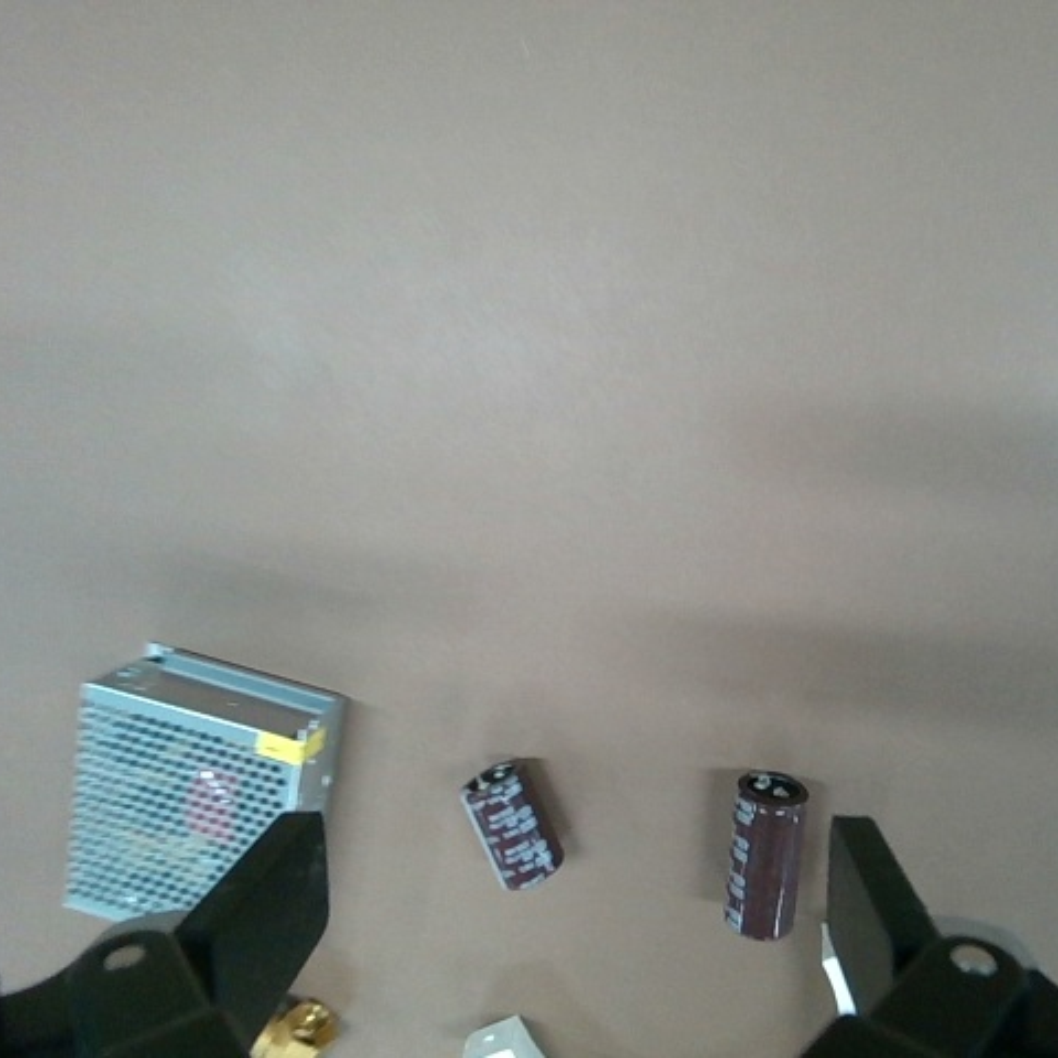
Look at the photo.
width of the dark brown cylindrical capacitor near (x=768, y=821):
2.8 cm
the dark brown cylindrical capacitor near (x=768, y=821) len:
6.7 cm
